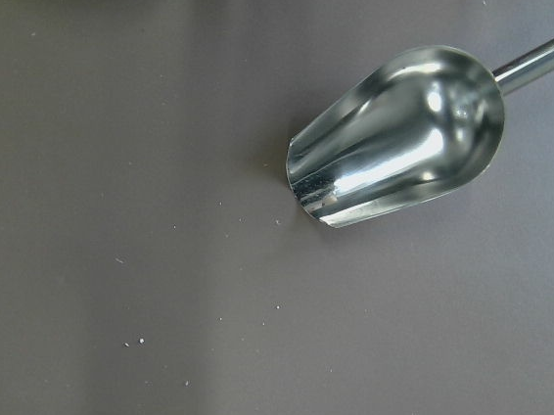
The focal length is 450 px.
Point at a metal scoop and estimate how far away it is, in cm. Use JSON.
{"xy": [413, 132], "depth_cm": 31.3}
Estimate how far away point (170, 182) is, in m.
0.333
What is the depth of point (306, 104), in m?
0.336
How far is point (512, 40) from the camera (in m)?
0.341
